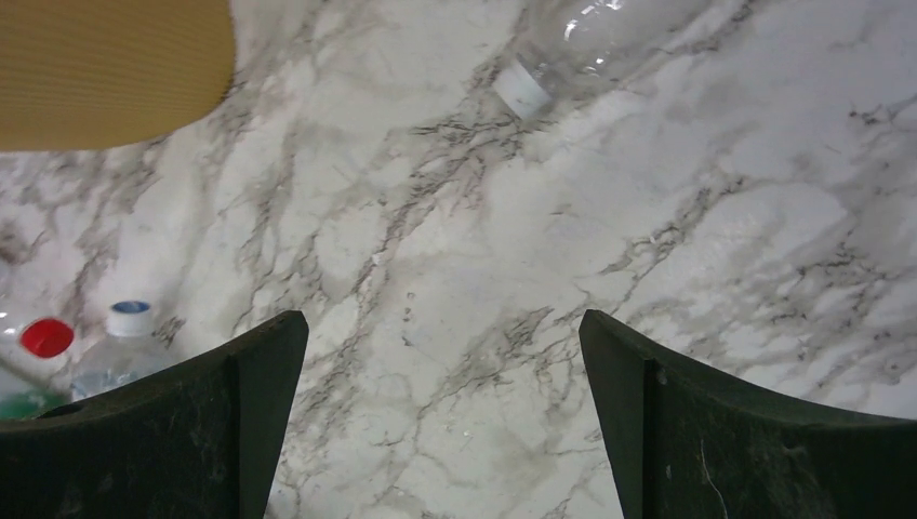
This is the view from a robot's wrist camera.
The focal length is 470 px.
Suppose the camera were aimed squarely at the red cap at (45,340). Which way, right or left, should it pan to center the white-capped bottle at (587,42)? Right.
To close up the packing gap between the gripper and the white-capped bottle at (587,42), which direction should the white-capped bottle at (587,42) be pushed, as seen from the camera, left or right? Left.
